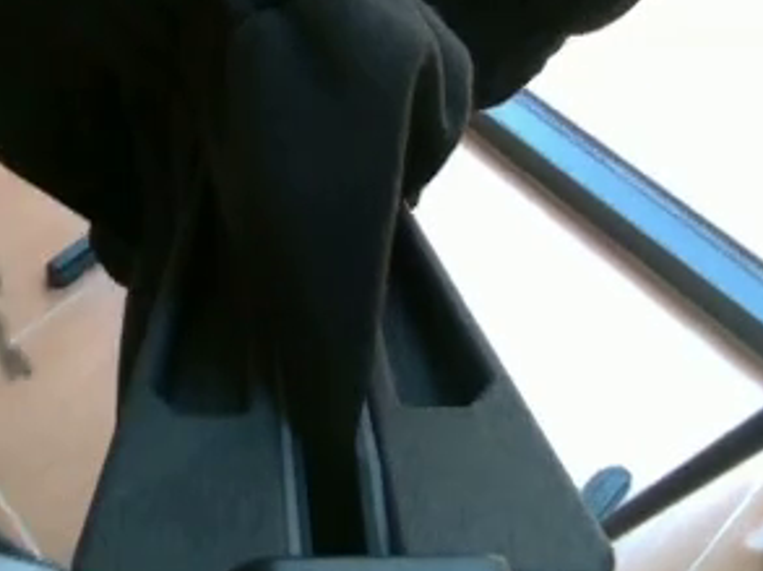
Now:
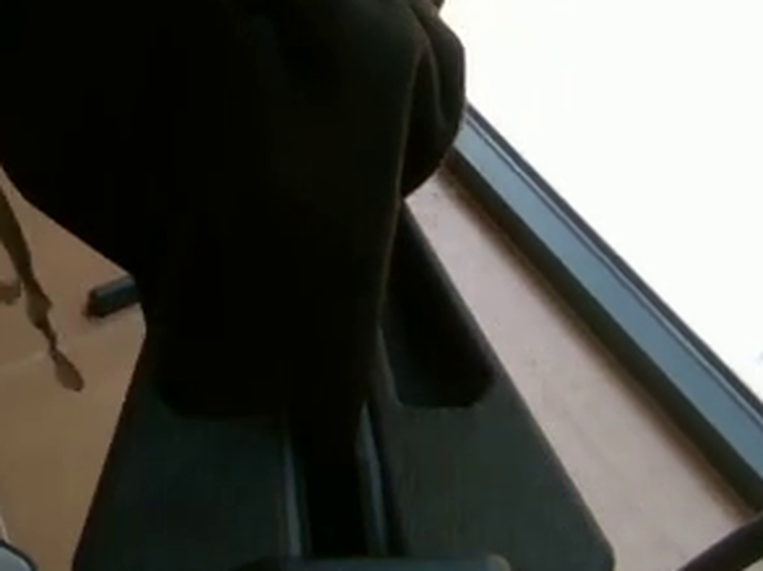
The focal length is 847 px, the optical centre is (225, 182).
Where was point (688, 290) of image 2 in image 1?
[631, 129]
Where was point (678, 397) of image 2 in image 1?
[641, 237]
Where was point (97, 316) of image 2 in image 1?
[57, 288]
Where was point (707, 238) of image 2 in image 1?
[641, 74]
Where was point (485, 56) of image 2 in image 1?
out of view
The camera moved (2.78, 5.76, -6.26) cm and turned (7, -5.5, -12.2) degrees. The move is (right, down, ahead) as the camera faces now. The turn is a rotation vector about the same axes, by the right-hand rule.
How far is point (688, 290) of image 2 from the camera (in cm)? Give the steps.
Same point in image 1: (631, 129)
Lens distortion: small
With the camera's turn undone = (631, 129) rotated by (-7, 5.5, 12.2) degrees = (730, 333)
Disparity in y = 333 - 290 = 43 px
Pixels from centre = 333 - 182 = 151 px
Depth = (focal length * move down - pixels from centre * move ahead) / disparity = (847 * 5.76 - 151 * (-6.26)) / 43 = (4878.72 - (-945.26)) / 43 = 5823.98 / 43 = 135.4 cm
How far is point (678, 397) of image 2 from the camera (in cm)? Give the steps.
Same point in image 1: (641, 237)
Lens distortion: small
With the camera's turn undone = (641, 237) rotated by (-7, 5.5, 12.2) degrees = (723, 451)
Disparity in y = 451 - 397 = 54 px
Pixels from centre = 451 - 182 = 269 px
Depth = (focal length * move down - pixels from centre * move ahead) / disparity = (847 * 5.76 - 269 * (-6.26)) / 54 = (4878.72 - (-1683.94)) / 54 = 6562.66 / 54 = 121.5 cm
